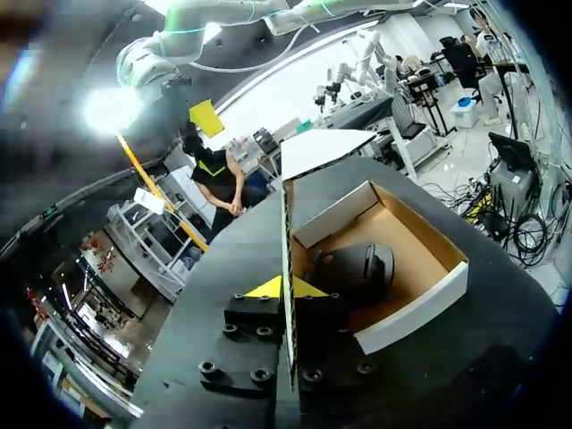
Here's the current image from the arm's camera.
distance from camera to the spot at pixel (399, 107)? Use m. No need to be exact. approx. 1.4 m
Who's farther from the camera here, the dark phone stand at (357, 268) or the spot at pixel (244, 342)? the dark phone stand at (357, 268)
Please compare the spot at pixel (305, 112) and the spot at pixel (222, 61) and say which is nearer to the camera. the spot at pixel (222, 61)
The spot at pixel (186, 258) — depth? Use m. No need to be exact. approx. 2.9 m
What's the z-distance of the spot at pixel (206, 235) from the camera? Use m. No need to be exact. approx. 3.7 m
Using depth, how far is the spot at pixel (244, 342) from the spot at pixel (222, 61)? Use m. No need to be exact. approx. 4.7 m
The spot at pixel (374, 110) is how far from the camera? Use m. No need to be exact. approx. 1.1 m
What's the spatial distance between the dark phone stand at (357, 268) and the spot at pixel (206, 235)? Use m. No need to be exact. approx. 4.0 m
